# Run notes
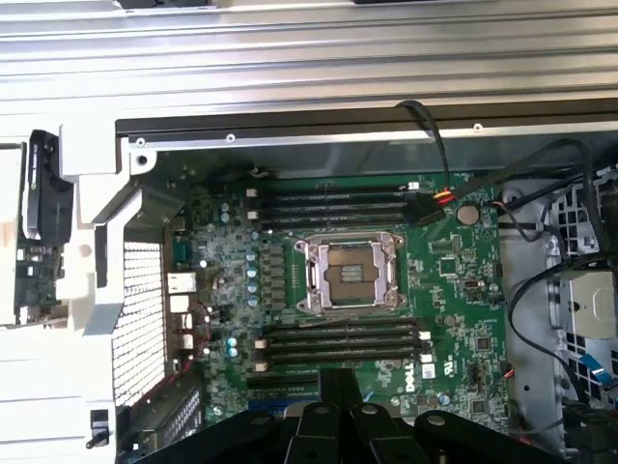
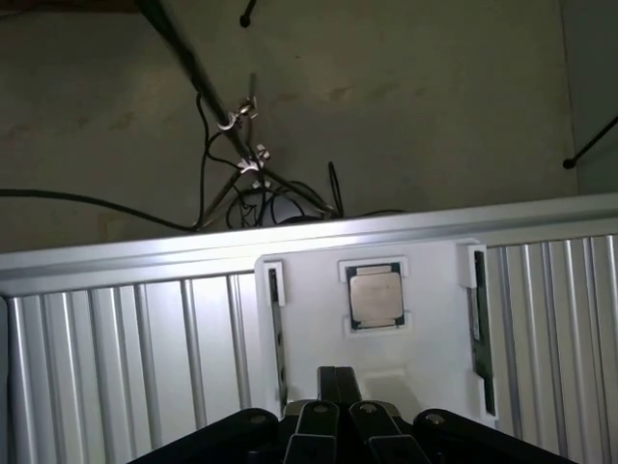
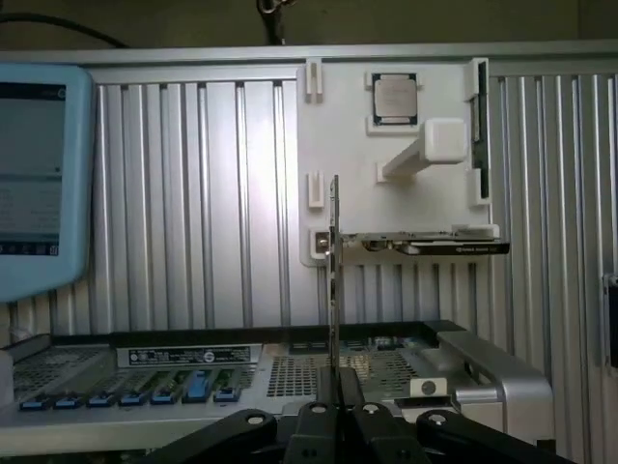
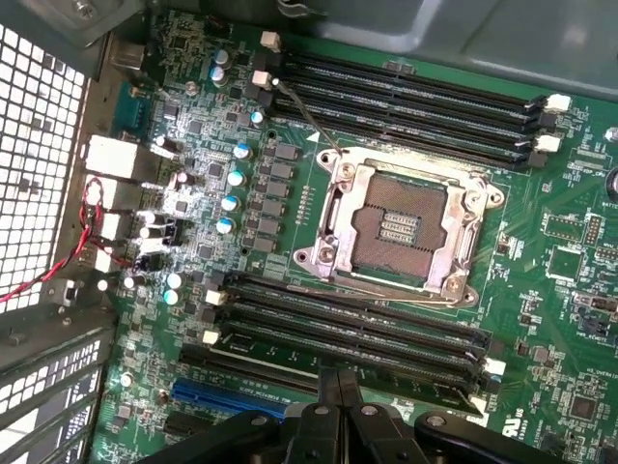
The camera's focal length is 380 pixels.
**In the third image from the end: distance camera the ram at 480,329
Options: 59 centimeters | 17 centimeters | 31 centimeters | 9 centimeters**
31 centimeters

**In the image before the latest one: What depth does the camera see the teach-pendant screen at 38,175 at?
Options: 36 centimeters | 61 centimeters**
36 centimeters

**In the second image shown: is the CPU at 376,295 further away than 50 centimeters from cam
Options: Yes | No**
No

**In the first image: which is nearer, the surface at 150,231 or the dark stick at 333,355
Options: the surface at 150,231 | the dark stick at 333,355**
the surface at 150,231

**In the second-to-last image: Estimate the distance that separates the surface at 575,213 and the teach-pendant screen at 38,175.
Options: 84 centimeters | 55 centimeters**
55 centimeters

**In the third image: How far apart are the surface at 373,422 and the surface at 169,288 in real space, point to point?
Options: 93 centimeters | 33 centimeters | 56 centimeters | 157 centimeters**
33 centimeters

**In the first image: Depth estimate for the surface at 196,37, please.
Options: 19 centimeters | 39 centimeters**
39 centimeters

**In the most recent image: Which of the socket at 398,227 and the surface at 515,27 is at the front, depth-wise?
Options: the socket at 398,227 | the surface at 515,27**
the surface at 515,27

